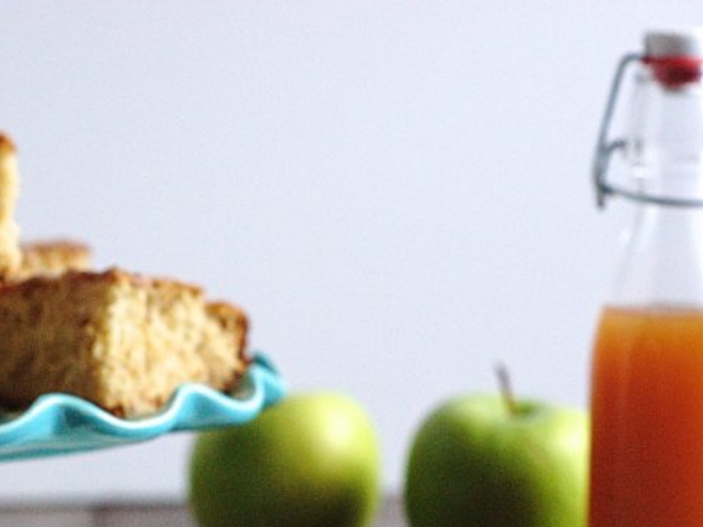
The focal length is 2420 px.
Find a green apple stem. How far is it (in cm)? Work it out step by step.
Pixel: (505, 387)
Edges: (499, 364), (513, 415)
Size in pixels = √((513 − 499)² + (415 − 364)²) = 53 px
Physical size ≈ 2.0 cm
Depth = focal length × physical size / size in pixels = 2420 × 2.0 / 53 = 91.3 cm
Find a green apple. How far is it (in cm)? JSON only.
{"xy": [287, 484], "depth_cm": 91.5}
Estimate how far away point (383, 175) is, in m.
1.192
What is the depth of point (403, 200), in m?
1.198
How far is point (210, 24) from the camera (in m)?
1.157
